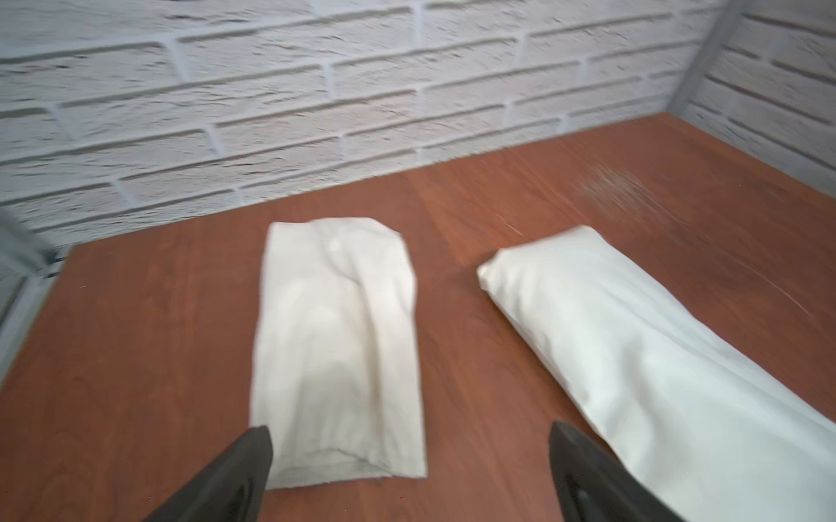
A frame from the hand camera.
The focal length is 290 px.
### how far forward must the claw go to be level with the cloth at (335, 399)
roughly 10.5 cm

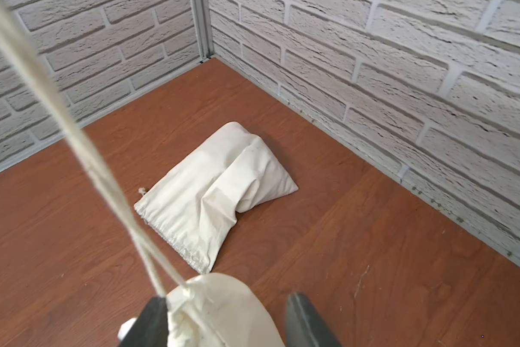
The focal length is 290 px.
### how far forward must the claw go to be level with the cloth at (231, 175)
roughly 33.9 cm

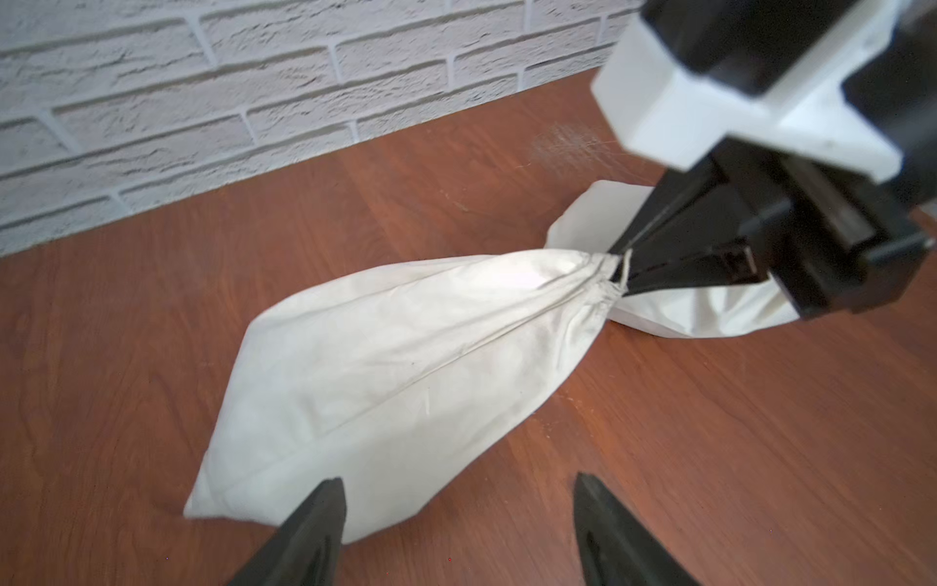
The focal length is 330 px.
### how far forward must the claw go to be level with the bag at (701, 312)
roughly 15.5 cm

